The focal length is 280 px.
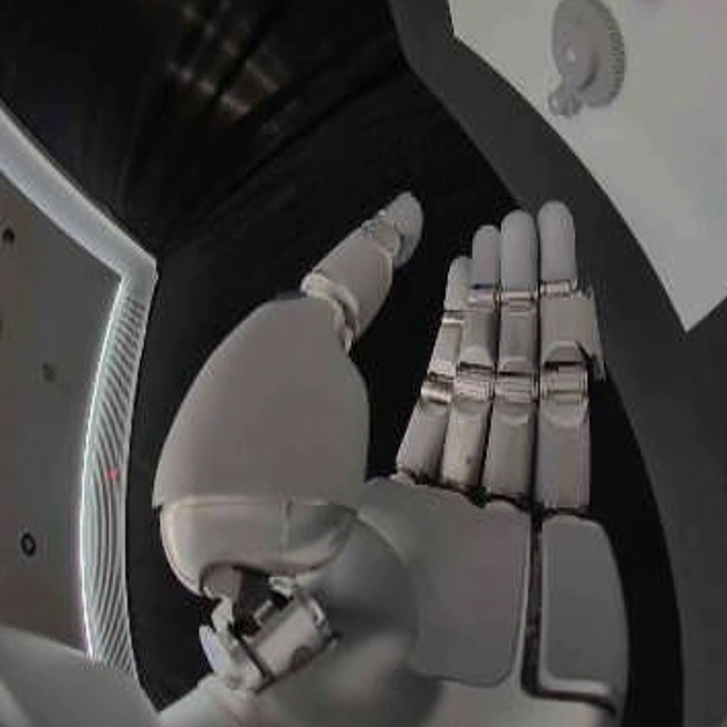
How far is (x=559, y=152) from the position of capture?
19.4 centimetres

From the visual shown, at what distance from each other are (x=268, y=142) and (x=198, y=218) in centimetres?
65.9

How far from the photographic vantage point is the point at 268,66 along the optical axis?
3.079 feet

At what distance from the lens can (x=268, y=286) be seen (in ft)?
3.419

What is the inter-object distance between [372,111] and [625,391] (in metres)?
1.312

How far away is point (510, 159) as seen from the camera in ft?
1.023

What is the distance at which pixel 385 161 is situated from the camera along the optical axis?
95.0 cm

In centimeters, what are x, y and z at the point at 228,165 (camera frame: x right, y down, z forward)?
(-79.9, -89.2, 131.7)

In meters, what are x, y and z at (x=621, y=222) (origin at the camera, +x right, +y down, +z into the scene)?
(0.208, -0.084, 0.148)

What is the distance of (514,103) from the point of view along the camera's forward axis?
0.229 m

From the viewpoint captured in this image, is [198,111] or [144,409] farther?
[144,409]

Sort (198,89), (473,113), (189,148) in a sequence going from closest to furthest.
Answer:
(473,113)
(198,89)
(189,148)

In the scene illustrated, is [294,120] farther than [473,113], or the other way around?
[294,120]

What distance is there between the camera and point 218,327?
112.6 centimetres

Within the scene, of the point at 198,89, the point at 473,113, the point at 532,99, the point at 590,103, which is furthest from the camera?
the point at 198,89

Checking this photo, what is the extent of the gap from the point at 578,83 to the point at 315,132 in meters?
1.419

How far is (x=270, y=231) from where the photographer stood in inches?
44.56

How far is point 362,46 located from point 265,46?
454 millimetres

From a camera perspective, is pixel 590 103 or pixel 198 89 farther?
pixel 198 89

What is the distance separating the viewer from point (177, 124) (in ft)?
3.323

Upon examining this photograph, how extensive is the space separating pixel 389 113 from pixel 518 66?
1064 mm

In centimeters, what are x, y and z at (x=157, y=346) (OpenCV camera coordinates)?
(-122.6, -4.9, 138.2)

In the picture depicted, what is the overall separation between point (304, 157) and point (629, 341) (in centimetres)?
138.5
